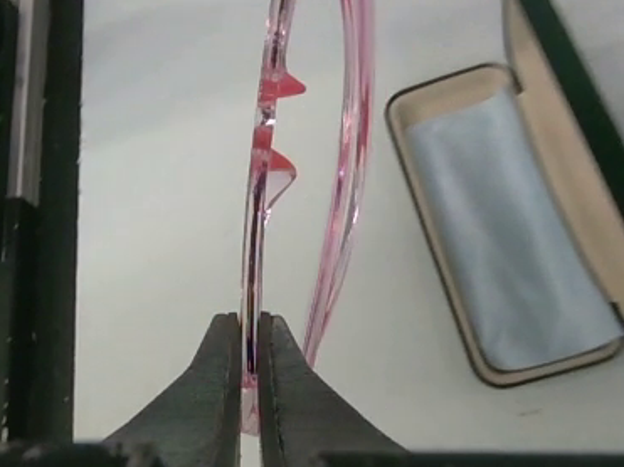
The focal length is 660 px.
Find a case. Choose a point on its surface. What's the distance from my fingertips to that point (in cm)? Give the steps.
Where the fingertips would meet: pixel (253, 328), depth ≈ 14.9 cm
Case: pixel (559, 261), depth ≈ 31.9 cm
Forward = object depth - fingertip depth = 31.9 - 14.9 = 17.0 cm
Right of the fingertips ≈ 14.8 cm
Down from the fingertips ≈ -1.3 cm
Distance = √(forward² + right² + down²) = √(17.0² + 14.8² + (-1.3)²) = 22.6 cm
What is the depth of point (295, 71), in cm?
39.4
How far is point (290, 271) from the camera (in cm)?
35.7
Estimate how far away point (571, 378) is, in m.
0.302
